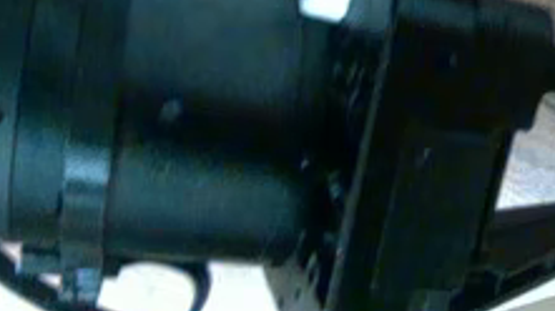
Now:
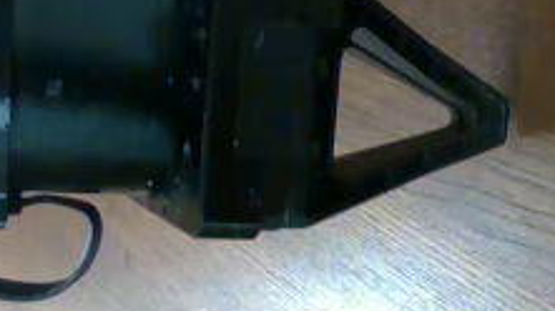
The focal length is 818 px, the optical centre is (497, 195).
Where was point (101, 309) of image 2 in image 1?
hidden
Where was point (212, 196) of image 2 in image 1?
moved
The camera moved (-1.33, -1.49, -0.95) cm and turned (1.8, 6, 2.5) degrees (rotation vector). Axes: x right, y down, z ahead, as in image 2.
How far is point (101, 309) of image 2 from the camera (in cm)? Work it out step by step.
In image 1: hidden, so can't triangulate
Estimated depth ≈ 42.9 cm
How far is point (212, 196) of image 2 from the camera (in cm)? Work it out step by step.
In image 1: it moved, so can't triangulate
Estimated depth ≈ 16.2 cm
